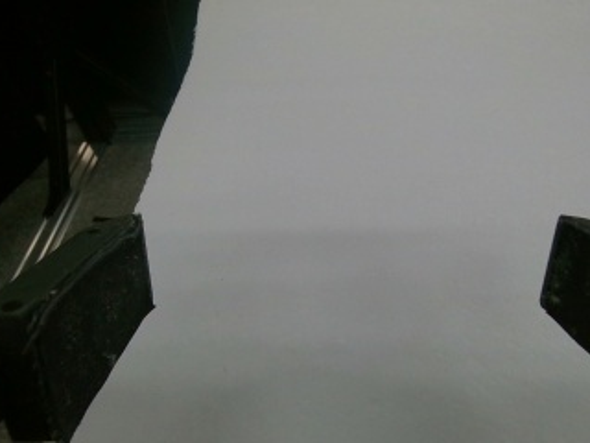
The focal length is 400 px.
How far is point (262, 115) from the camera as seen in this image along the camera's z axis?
225mm

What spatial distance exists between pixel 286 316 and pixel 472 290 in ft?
0.224

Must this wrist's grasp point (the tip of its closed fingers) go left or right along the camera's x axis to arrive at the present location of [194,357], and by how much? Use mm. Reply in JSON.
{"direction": "left", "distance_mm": 47}

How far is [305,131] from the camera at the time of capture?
21.3 centimetres

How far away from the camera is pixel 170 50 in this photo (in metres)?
1.256

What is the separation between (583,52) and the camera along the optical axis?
0.821 feet

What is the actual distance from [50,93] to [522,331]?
1079 mm

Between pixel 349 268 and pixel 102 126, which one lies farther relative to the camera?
pixel 102 126

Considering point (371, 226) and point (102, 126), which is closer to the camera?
point (371, 226)

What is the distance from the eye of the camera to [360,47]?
0.270 metres

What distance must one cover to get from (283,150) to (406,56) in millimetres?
120

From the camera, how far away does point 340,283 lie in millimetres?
151

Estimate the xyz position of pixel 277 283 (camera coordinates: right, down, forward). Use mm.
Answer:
(-7, 24, 153)

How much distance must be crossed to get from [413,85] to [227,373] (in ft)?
0.628

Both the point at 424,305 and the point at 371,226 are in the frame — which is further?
the point at 371,226

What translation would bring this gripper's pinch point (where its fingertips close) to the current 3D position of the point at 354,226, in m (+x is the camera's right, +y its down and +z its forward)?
(0.013, 0.000, 0.057)

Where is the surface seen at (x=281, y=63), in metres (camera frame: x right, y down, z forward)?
(-0.009, -0.101, 0.258)

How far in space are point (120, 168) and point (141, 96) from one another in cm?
24.7

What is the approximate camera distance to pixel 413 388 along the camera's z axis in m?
0.124

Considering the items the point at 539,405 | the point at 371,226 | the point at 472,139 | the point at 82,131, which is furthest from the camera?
the point at 82,131

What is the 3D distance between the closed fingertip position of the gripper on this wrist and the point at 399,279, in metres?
0.051

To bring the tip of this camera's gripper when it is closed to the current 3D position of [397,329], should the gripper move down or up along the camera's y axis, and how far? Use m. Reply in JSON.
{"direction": "down", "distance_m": 0.035}

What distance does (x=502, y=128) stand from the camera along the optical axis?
0.205m

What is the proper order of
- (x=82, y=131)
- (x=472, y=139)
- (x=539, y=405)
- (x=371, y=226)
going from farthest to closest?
(x=82, y=131), (x=472, y=139), (x=371, y=226), (x=539, y=405)

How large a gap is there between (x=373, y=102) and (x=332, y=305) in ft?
0.433

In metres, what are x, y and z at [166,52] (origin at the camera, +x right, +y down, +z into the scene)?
(-0.399, -0.527, 1.256)

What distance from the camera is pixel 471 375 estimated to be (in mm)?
125
